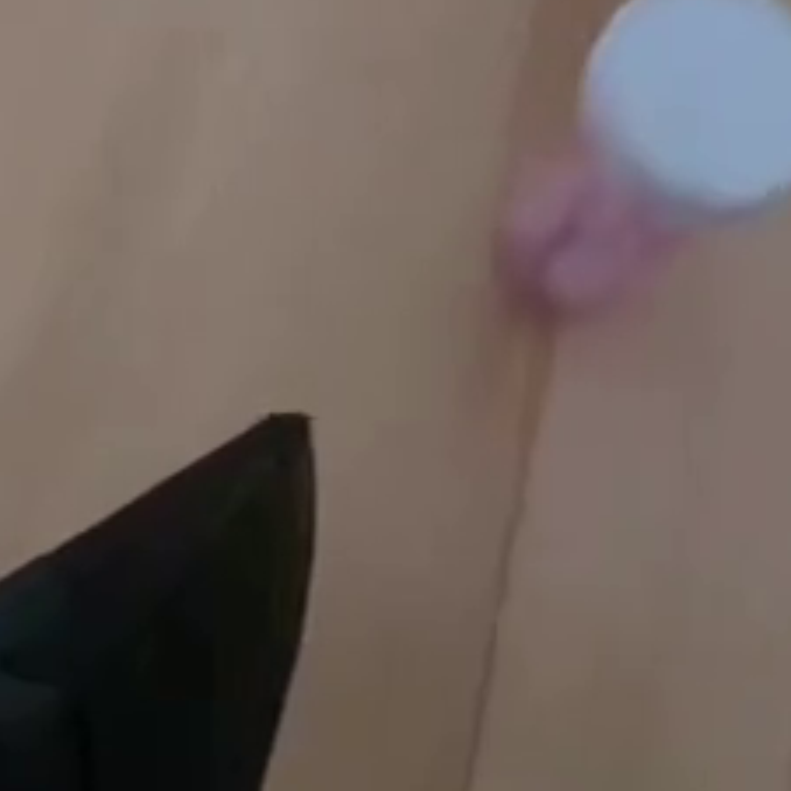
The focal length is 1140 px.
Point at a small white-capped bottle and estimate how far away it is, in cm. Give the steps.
Position in the image: (708, 75)
Opposite edges: (582, 106), (767, 206)
Span in the image = √((767 - 582)² + (206 - 106)²) = 210 px
Physical span ≈ 2.3 cm
Depth = focal length × physical span / span in the image = 1140 × 2.3 / 210 = 12.5 cm
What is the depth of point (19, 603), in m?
0.068
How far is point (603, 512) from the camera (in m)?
0.172
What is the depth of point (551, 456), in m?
0.173
